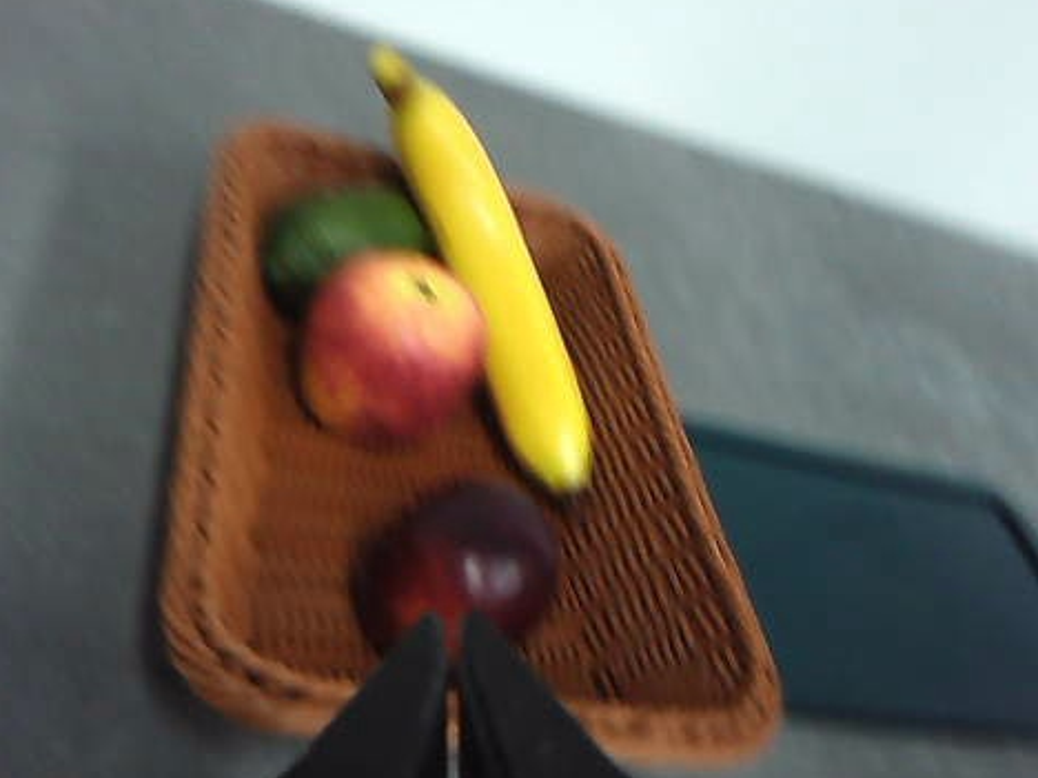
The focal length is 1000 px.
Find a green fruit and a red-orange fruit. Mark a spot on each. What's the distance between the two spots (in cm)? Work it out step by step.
Green fruit: at (342, 229), depth ≈ 40.5 cm
Red-orange fruit: at (389, 342), depth ≈ 35.7 cm
Gap across the image ≈ 5.3 cm
Depth gap = 40.5 - 35.7 = 4.8 cm
Straight-line distance = √(gap across the image² + depth gap²) = √(5.3² + 4.8²) = 7.2 cm
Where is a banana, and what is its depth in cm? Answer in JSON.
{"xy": [486, 267], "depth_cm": 42.2}
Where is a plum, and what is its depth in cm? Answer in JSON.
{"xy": [464, 561], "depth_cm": 30.9}
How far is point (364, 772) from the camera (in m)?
0.085
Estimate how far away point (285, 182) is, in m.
0.442
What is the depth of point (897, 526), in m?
0.522
